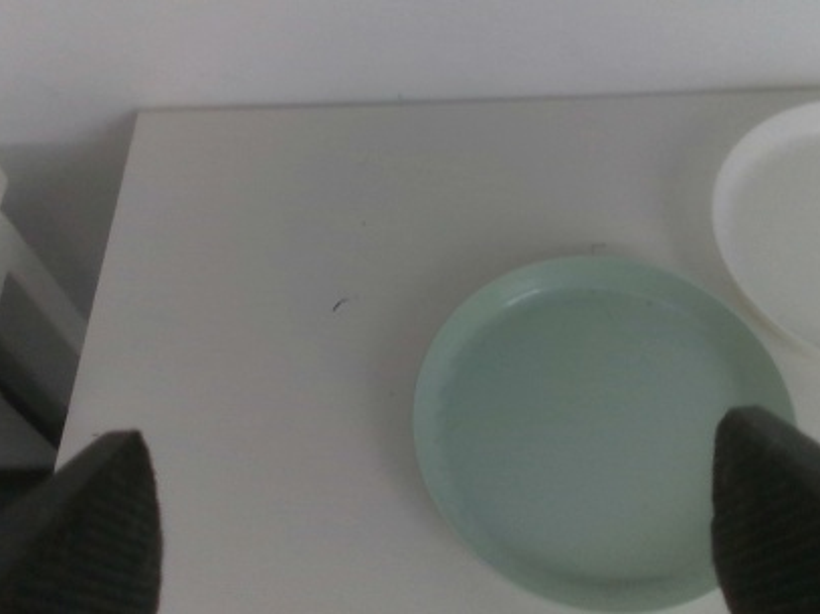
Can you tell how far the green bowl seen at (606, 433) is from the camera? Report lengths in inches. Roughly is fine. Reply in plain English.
The image puts the green bowl at a depth of 18 inches.

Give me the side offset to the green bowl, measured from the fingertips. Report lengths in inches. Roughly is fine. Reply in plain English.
Lining my fingers up with the green bowl takes a sideways move of 4 inches right.

